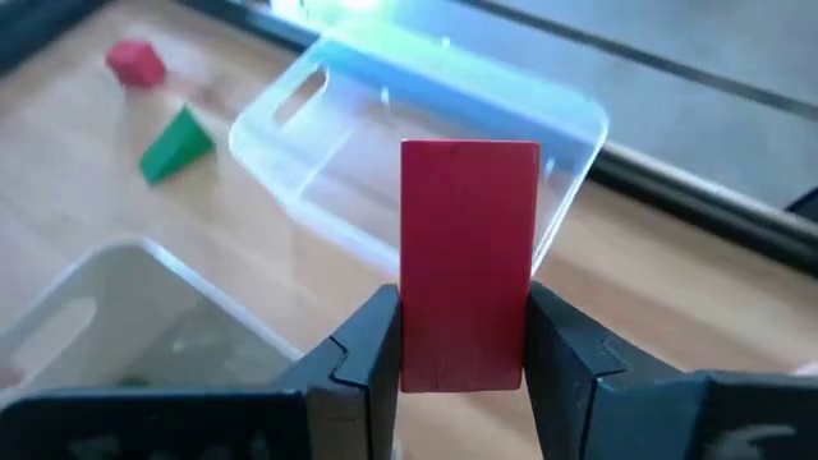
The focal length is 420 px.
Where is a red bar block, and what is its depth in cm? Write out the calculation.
Pixel: (467, 178)
Edge pixels: (467, 389), (470, 140)
Apparent size = √((470 − 467)² + (389 − 140)²) = 249 px
Actual size ≈ 5.6 cm
Depth = focal length × actual size / apparent size = 420 × 5.6 / 249 = 9.4 cm
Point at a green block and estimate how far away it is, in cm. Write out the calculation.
Pixel: (183, 145)
Edge pixels: (142, 172), (201, 126)
Apparent size = √((201 − 142)² + (172 − 126)²) = 75 px
Actual size ≈ 6.2 cm
Depth = focal length × actual size / apparent size = 420 × 6.2 / 75 = 34.7 cm
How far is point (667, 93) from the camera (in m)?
1.390
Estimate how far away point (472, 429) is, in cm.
23.8
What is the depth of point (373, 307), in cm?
9.0
